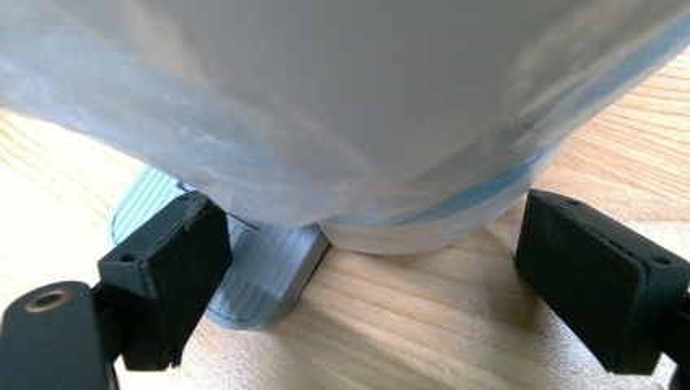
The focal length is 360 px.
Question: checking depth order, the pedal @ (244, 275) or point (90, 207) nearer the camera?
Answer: The pedal @ (244, 275).

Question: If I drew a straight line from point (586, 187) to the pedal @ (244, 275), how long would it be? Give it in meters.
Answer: About 0.104 metres.

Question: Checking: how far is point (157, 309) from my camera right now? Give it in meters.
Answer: About 0.062 metres.

